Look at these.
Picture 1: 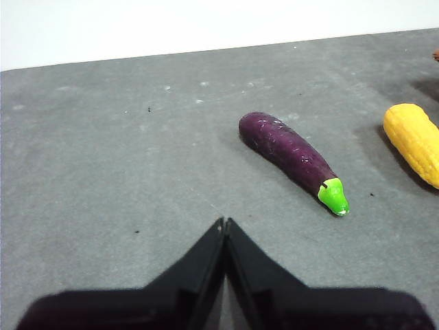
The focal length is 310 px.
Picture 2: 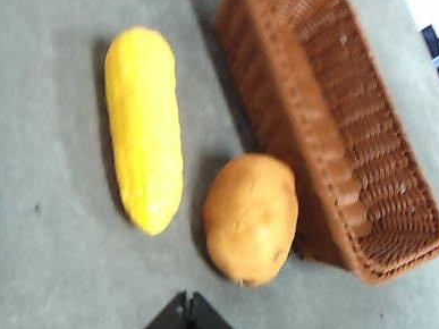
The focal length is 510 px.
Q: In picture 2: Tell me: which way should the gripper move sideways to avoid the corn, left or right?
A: right
